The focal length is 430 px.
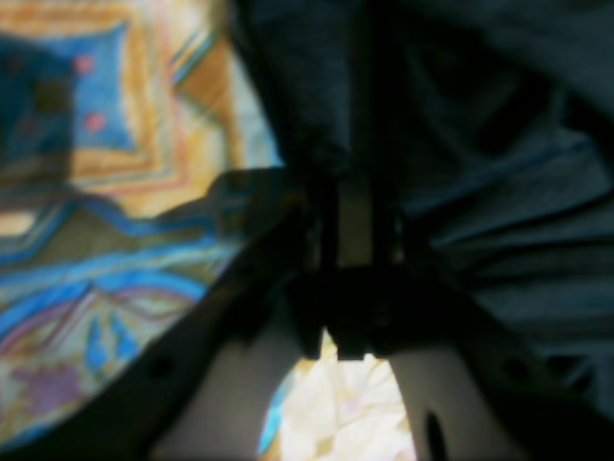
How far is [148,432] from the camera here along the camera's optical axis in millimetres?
56

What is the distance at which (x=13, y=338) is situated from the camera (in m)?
0.114

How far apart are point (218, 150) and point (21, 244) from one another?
52mm

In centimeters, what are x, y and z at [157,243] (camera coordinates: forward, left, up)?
(11.9, 3.9, -0.3)

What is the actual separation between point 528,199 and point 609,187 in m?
0.038

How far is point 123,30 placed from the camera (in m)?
0.106

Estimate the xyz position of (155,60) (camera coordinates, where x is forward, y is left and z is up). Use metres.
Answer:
(0.109, 0.037, 0.042)

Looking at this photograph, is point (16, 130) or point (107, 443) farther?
point (16, 130)

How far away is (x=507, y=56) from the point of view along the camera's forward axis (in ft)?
0.409

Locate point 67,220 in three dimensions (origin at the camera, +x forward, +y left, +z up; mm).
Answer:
(111, 59, 2)

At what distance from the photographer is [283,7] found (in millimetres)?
107

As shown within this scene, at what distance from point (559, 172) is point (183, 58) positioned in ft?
0.396

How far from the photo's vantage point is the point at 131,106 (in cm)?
11.0

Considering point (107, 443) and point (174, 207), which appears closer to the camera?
point (107, 443)

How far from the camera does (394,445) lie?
0.158m

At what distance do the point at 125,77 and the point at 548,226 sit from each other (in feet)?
0.444

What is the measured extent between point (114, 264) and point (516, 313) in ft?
0.421

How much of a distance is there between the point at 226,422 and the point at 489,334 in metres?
0.047

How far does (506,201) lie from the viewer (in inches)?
5.20

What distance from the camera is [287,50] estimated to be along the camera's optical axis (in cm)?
10.8
